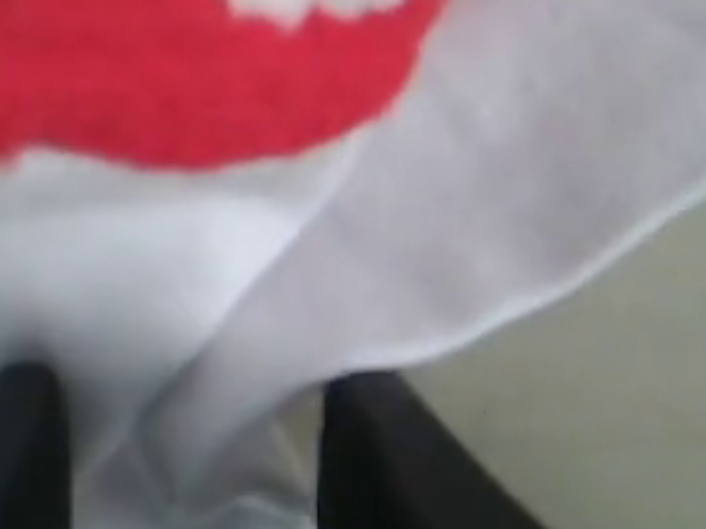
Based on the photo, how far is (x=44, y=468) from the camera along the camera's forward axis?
0.331 feet

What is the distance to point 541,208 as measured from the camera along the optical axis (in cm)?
11.7

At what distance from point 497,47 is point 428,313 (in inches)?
1.01

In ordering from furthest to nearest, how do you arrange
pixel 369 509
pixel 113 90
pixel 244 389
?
pixel 244 389 → pixel 369 509 → pixel 113 90

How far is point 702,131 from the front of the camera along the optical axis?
11.2cm

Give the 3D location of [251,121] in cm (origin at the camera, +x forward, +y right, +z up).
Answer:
(8.3, -0.7, 0.9)

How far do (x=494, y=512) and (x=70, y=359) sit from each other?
0.044 m

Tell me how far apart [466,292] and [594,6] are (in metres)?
0.028

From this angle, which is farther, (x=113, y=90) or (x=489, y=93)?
(x=489, y=93)

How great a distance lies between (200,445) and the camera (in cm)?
12.9

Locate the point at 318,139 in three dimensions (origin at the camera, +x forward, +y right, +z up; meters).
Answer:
(0.091, -0.002, 0.009)

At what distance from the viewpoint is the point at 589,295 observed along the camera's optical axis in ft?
0.385

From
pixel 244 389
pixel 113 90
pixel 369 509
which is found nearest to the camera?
pixel 113 90

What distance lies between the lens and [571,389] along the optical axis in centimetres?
11.9

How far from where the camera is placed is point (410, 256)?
0.121 meters

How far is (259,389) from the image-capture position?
0.414 ft

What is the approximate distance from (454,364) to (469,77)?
2.7 cm

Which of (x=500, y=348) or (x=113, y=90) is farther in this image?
(x=500, y=348)

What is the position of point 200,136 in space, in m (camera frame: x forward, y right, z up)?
(0.081, -0.010, 0.008)

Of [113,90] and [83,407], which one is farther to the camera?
[83,407]

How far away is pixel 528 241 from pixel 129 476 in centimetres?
4.8

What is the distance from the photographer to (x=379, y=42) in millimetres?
84
